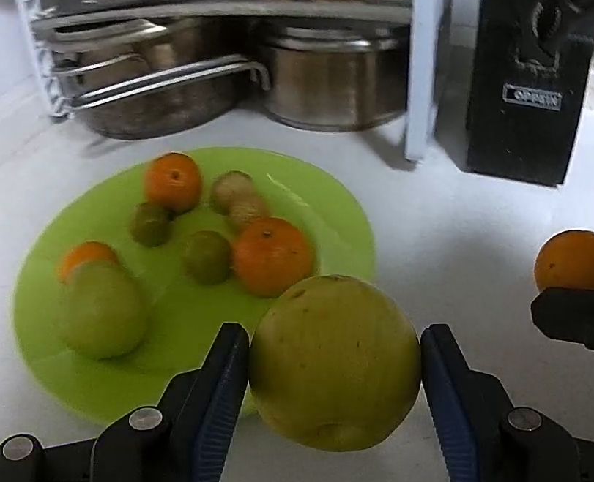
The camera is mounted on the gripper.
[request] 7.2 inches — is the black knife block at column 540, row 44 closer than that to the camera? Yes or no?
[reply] no
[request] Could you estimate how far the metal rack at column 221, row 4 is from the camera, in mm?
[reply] about 290 millimeters
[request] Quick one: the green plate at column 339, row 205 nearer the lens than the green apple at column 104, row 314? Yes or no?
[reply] no
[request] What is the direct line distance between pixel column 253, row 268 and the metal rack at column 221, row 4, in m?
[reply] about 0.195 meters
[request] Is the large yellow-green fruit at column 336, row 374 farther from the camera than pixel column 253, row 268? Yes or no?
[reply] no
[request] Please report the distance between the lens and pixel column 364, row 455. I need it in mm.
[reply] about 181 millimeters
